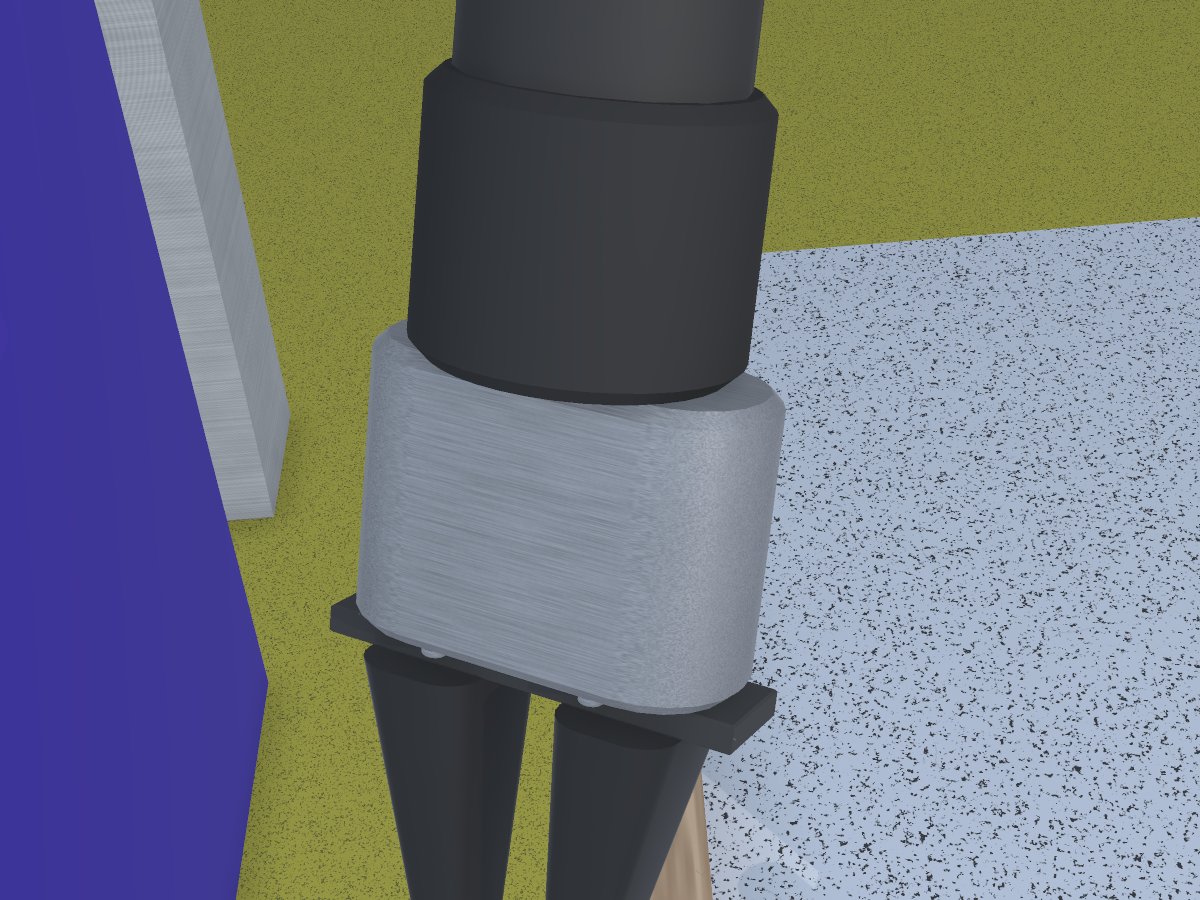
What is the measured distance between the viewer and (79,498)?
129.1cm

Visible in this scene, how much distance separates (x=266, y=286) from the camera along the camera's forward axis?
2.39 meters

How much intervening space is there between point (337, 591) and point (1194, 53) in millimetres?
1440

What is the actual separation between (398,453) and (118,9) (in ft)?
4.67

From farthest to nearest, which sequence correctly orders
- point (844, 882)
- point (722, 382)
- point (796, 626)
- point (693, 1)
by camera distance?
point (796, 626)
point (844, 882)
point (722, 382)
point (693, 1)

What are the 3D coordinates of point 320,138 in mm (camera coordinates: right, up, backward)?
(-375, 418, -2670)

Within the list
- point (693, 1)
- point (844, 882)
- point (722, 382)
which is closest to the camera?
point (693, 1)

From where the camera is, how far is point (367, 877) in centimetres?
165.4

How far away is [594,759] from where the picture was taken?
365 millimetres

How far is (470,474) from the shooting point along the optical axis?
1.185ft

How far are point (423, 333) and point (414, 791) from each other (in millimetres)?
96

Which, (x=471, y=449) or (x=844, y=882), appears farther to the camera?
(x=844, y=882)

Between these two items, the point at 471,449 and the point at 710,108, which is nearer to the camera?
the point at 710,108

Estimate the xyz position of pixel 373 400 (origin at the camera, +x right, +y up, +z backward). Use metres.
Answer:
(-0.042, 0.009, -0.373)

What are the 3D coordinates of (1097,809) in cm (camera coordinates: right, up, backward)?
(16.1, -11.6, -64.4)

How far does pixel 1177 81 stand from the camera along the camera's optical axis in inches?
102.56

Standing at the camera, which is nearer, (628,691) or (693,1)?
(693,1)

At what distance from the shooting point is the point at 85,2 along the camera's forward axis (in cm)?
140.0

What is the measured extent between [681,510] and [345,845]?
1.40 metres

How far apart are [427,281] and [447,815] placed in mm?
109

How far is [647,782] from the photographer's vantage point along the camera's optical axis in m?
0.36

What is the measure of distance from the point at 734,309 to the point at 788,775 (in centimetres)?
34.8

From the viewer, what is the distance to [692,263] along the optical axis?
336mm
